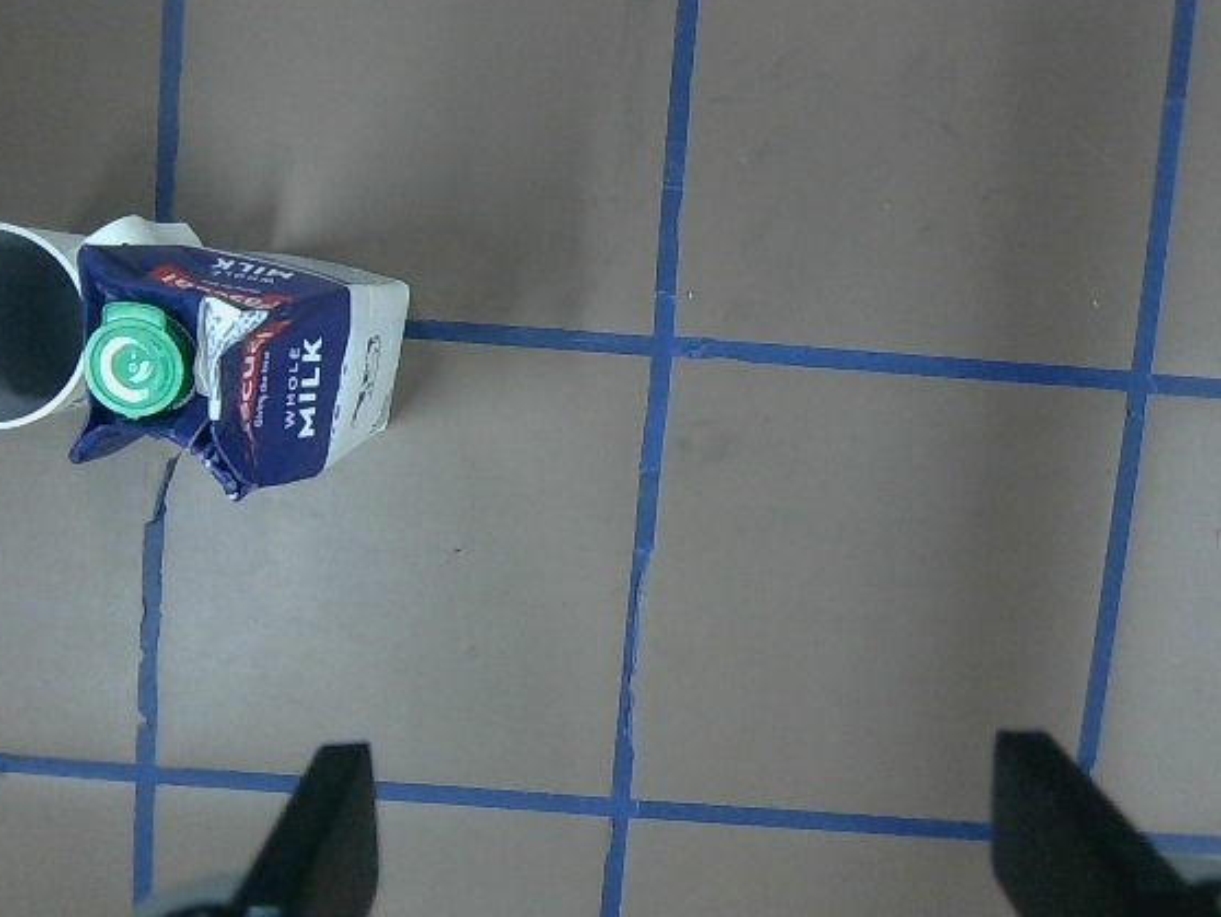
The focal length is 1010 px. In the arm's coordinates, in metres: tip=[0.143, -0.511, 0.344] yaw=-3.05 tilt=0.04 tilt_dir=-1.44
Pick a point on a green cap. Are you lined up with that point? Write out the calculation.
Green cap: pixel (138, 357)
Where the gripper would land: (630, 473)
Gap right in the image ≈ -0.151 m
Gap up in the image ≈ 0.064 m
Image right, in the arm's axes = (cos(yaw), sin(yaw)) = (cos(-3.05), sin(-3.05)) = (-0.996, -0.091)
Image up, in the arm's axes = (-sin(yaw), cos(yaw)) = (0.091, -0.996)
Move = gap right × image right + gap up × image up = -0.151 × (-0.996, -0.091) + 0.064 × (0.091, -0.996) = (0.156, -0.050) m
Goal = tip + move = (0.143, -0.511) + (0.156, -0.050) = (0.299, -0.561) m
Distance to move = √(0.156² + (-0.050)²) = 0.164 m
Lined up (within 0.02 m)? 0.164 ≥ 0.02, so no
